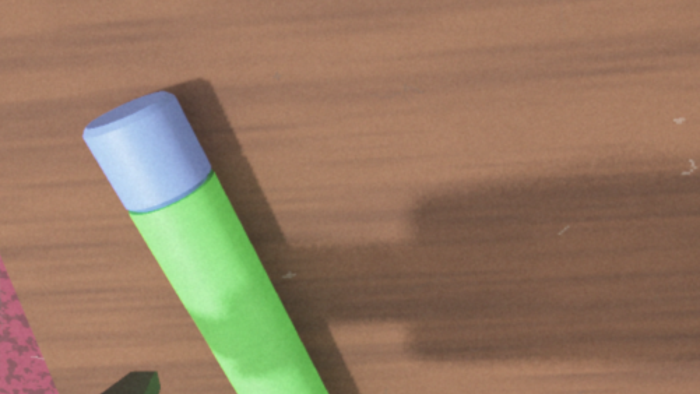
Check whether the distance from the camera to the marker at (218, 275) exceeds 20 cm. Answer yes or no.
no
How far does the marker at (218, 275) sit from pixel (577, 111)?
6.6 cm
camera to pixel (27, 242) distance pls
11.9 cm
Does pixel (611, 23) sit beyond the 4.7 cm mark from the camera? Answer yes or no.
yes
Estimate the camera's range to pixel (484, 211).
11.0 cm
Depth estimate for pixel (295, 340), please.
11.6 cm
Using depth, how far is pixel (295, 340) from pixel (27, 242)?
5.5 cm
